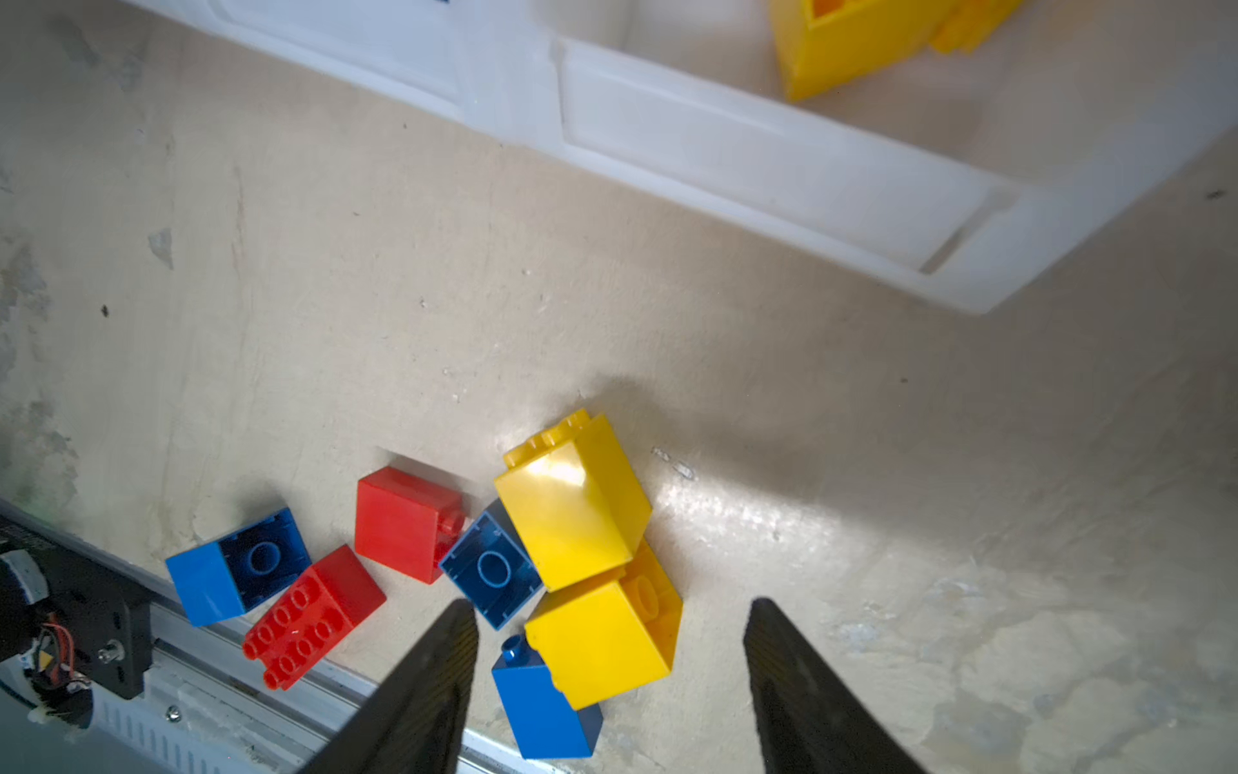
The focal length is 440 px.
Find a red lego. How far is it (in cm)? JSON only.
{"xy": [410, 514], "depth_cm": 17.0}
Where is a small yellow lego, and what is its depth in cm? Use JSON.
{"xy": [603, 627], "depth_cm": 13.4}
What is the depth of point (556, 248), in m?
0.152
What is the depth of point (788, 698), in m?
0.075
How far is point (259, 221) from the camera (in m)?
0.186
